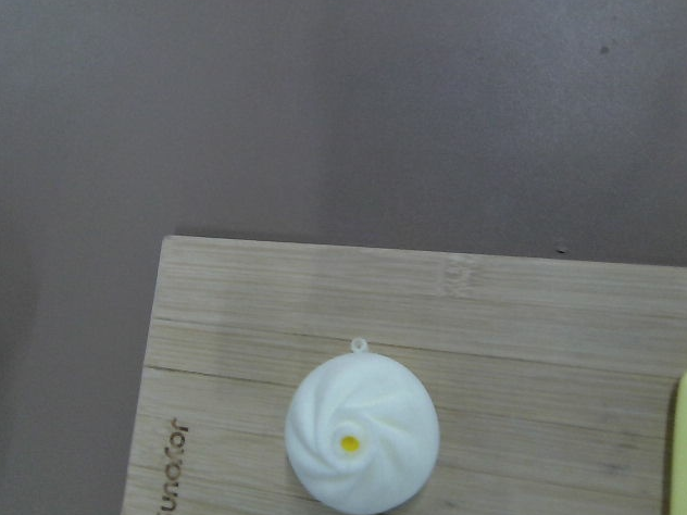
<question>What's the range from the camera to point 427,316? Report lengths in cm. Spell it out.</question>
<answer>Twenty-one centimetres</answer>
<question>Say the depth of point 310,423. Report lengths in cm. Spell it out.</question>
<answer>Eighteen centimetres</answer>
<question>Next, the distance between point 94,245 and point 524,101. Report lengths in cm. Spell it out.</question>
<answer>Twenty-three centimetres</answer>
